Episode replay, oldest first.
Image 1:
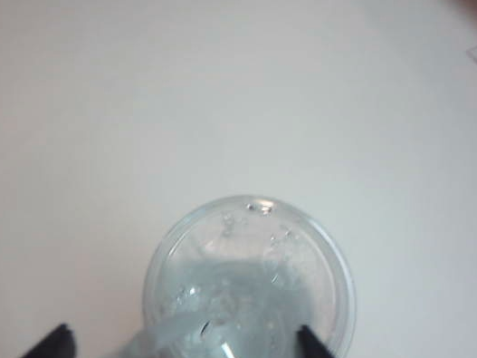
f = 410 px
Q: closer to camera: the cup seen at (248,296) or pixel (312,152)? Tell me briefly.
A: The cup seen at (248,296).
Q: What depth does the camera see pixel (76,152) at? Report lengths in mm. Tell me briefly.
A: Its depth is about 386 millimeters.
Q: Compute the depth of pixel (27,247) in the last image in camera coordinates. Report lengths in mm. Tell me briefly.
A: 339 millimeters from the camera.
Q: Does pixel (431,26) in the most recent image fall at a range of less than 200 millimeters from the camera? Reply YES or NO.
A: NO
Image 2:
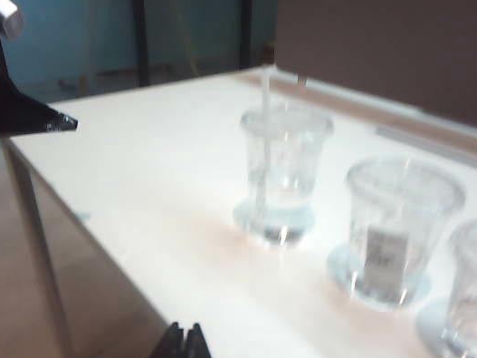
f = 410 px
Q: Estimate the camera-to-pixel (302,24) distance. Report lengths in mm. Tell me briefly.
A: It's roughly 1019 millimeters from the lens.
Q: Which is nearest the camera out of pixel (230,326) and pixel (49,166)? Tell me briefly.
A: Pixel (230,326) is nearer.
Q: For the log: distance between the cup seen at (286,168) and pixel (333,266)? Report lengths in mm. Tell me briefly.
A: It comes to 122 millimeters.
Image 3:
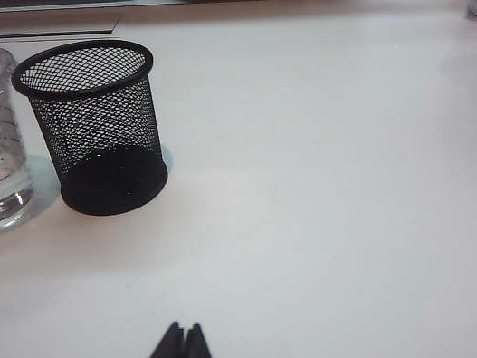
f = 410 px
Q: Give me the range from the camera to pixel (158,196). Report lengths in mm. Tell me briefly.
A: Estimated at 311 millimeters.
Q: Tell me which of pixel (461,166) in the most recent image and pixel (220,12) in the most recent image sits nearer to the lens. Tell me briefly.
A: Looks like pixel (461,166) in the most recent image.
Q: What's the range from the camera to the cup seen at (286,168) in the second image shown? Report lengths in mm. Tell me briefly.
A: I'd say 417 millimeters.
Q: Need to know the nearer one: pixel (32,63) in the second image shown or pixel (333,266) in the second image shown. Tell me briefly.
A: That's pixel (333,266) in the second image shown.
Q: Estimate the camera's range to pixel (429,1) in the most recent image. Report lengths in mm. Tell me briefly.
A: It's roughly 697 millimeters from the lens.
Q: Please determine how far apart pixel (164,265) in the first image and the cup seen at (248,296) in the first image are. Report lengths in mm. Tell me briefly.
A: Straight line: 41 millimeters.
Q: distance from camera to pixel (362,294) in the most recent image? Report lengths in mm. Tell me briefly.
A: 242 millimeters, roughly.
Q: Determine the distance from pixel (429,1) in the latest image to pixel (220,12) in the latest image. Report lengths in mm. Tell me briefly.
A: Roughly 348 millimeters in a straight line.
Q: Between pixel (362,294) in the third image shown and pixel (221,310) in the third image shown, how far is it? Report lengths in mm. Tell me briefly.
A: Straight line: 82 millimeters.
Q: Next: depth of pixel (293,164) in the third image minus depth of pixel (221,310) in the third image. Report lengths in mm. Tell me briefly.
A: Roughly 109 millimeters farther from the camera.
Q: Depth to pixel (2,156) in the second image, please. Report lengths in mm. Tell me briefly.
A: The depth is 2359 millimeters.
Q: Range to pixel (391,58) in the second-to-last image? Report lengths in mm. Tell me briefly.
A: Depth: 875 millimeters.
